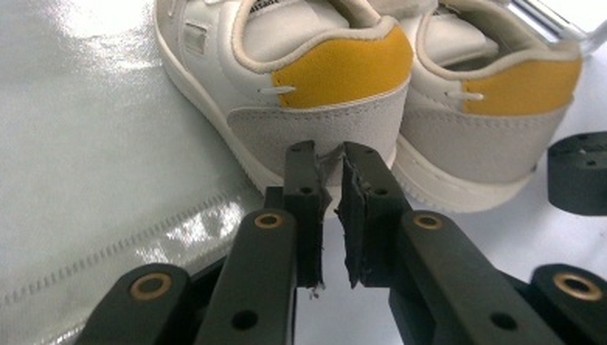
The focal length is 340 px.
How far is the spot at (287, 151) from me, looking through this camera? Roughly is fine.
around 0.10 meters
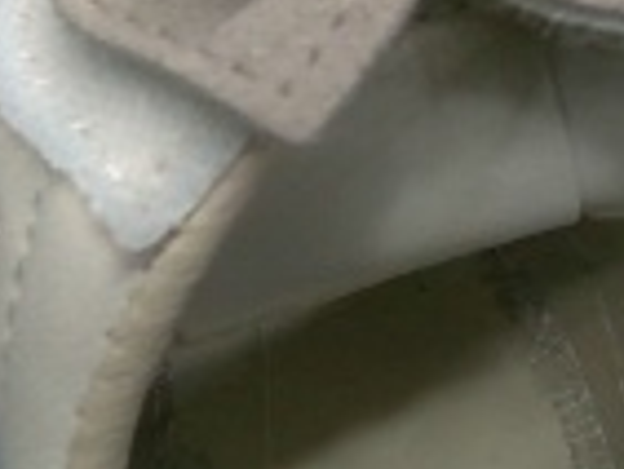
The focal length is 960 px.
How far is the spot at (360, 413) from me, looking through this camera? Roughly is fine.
around 0.10 meters
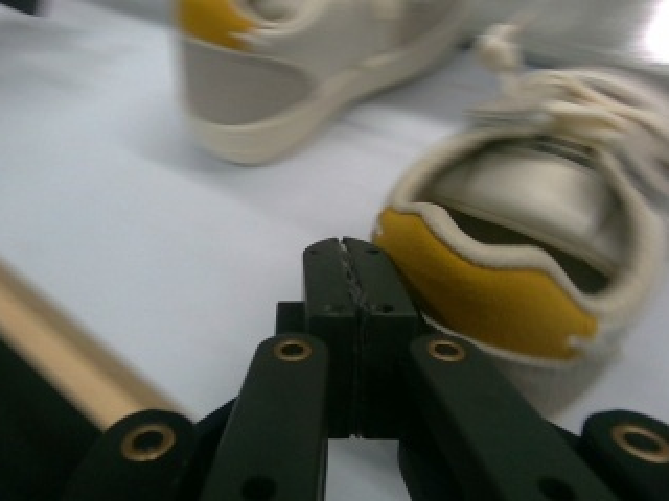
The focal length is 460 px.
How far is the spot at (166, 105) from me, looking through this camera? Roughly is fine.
around 0.23 meters
